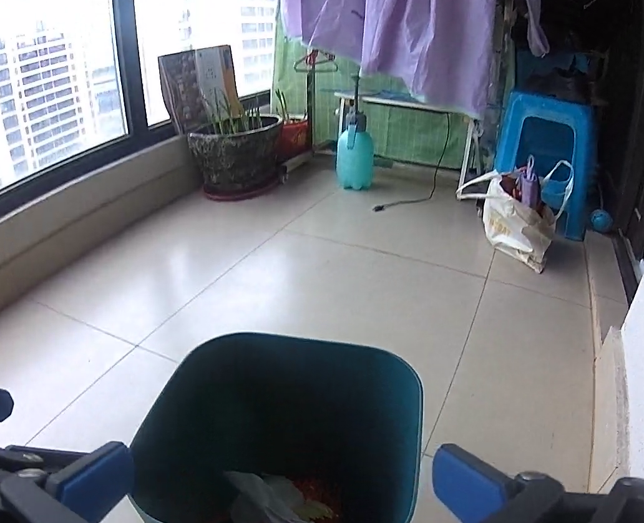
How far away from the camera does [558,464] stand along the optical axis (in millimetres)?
610

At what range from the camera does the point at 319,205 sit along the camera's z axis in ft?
4.78

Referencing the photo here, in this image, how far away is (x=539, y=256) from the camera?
1116mm

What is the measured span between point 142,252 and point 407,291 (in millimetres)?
702

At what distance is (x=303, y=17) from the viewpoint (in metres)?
1.44

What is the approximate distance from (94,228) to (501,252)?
1141 mm

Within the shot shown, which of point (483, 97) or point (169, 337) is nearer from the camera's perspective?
point (169, 337)

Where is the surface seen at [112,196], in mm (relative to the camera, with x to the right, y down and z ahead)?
(-609, -212, 1273)

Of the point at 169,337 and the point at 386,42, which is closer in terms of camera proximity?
the point at 169,337

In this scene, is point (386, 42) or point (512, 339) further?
point (386, 42)

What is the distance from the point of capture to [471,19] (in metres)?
1.16

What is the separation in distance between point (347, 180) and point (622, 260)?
908mm

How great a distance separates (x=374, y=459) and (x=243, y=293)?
2.082ft

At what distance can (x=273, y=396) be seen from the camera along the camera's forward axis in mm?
464

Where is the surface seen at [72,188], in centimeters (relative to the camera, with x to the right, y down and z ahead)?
(-66.5, -22.4, 112.9)

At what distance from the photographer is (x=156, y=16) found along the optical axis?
1359 mm

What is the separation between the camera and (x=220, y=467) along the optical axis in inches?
18.04

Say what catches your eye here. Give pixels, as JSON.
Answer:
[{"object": "window ledge", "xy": [2, 263]}]
